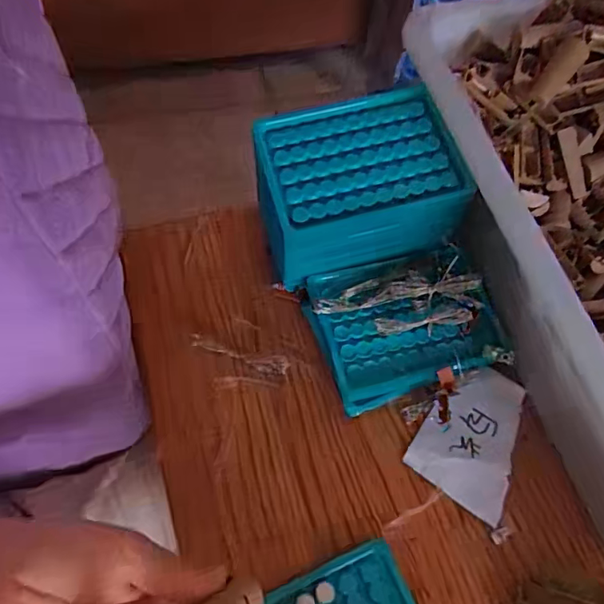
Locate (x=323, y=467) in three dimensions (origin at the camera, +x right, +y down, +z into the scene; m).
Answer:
(0.015, 0.112, 0.345)

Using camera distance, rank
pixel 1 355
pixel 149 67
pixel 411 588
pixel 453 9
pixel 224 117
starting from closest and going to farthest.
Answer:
1. pixel 1 355
2. pixel 411 588
3. pixel 453 9
4. pixel 224 117
5. pixel 149 67

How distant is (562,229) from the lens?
1.171ft

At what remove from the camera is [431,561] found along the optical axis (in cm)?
32.2

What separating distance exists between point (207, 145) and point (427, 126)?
33.37 inches

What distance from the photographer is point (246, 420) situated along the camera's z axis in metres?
0.355

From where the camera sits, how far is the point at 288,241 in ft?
1.079

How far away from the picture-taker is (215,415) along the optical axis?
0.355m

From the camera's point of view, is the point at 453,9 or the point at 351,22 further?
the point at 351,22

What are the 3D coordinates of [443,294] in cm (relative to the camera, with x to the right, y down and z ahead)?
(10.0, -0.5, 35.9)

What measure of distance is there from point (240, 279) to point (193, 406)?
10.2 cm

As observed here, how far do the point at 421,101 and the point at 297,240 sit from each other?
13.3 centimetres

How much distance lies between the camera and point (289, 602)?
300 millimetres

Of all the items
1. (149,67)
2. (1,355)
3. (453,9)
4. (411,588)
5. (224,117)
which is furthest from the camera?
(149,67)

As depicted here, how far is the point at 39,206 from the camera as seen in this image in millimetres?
228

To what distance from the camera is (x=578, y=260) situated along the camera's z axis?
359 mm

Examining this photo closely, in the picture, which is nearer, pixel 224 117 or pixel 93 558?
pixel 93 558

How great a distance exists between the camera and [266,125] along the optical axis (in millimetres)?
347

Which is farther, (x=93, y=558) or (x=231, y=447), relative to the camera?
(x=231, y=447)

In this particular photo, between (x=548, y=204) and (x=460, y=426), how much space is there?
0.549ft

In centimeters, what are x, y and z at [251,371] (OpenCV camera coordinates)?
(-3.6, 5.0, 36.6)

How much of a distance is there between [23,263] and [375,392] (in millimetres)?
230

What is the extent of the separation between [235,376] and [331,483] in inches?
3.89
